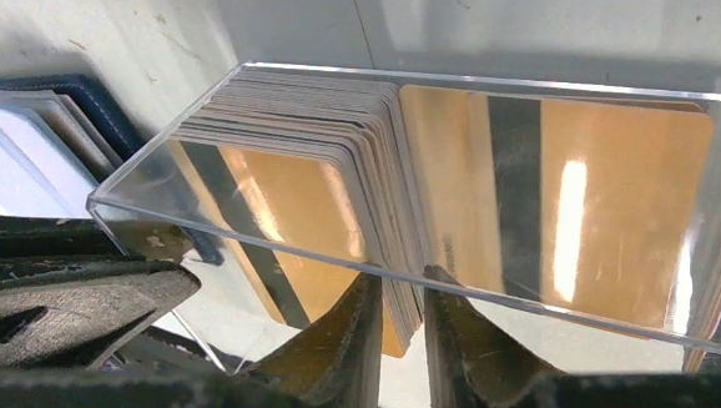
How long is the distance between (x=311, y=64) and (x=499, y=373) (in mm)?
107

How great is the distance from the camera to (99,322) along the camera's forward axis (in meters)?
0.149

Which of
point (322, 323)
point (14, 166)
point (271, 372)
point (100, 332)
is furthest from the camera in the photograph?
point (14, 166)

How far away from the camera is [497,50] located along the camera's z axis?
0.125 meters

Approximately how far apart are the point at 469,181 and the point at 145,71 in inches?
4.84

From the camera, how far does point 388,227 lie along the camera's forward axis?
0.138m

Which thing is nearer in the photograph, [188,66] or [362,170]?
[362,170]

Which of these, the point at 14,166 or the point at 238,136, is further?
the point at 14,166

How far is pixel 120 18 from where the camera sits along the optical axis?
0.585ft

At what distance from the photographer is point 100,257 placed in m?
0.146

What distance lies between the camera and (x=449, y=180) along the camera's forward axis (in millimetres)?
140

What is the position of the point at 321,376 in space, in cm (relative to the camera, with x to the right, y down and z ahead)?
(-0.5, 2.4, 7.5)

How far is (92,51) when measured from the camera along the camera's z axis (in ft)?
0.650

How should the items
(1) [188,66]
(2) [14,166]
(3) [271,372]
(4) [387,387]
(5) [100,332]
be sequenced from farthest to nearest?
1. (4) [387,387]
2. (2) [14,166]
3. (1) [188,66]
4. (5) [100,332]
5. (3) [271,372]

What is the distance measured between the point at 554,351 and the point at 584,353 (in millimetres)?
11

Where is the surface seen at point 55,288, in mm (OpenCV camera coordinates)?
(-73, 21, 135)

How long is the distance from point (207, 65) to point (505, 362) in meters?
0.137

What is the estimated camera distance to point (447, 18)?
125 mm

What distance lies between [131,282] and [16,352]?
32 millimetres

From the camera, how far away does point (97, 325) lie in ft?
0.490

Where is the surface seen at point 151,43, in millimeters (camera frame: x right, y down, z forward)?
(-67, -52, 180)

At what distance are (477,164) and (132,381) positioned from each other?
112 mm

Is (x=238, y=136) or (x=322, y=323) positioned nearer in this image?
(x=322, y=323)
